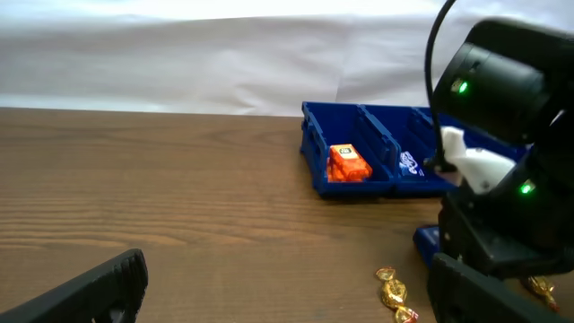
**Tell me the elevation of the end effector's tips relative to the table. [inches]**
The fingertips are 6.7 in off the table.

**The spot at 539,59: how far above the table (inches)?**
Measured up from the table, the spot at 539,59 is at 8.9 in.

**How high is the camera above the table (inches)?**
The camera is 9.9 in above the table.

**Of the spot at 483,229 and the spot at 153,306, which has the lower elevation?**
Of the spot at 483,229 and the spot at 153,306, the spot at 153,306 is lower.

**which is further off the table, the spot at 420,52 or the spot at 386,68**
Of the spot at 420,52 and the spot at 386,68, the spot at 420,52 is higher.

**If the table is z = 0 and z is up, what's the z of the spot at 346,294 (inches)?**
The spot at 346,294 is 0.0 in above the table.

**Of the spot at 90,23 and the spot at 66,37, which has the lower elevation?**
The one that's lower is the spot at 66,37.

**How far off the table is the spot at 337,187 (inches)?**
Measured up from the table, the spot at 337,187 is at 1.0 in.

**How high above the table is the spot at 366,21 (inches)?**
Relative to the table, the height of the spot at 366,21 is 7.8 in.

